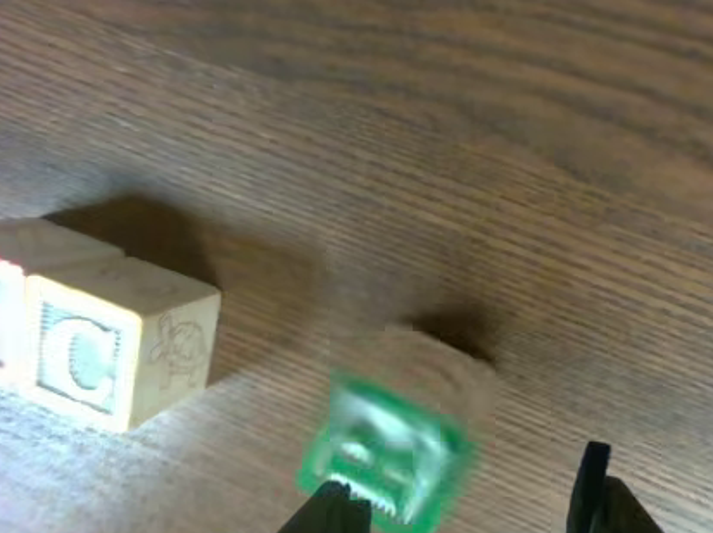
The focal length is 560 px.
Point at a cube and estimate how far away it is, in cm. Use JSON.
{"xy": [119, 313], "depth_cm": 11.8}
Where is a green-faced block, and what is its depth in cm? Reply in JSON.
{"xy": [392, 447], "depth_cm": 10.4}
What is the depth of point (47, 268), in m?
0.125
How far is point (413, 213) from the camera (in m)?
0.129
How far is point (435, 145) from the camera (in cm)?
12.5
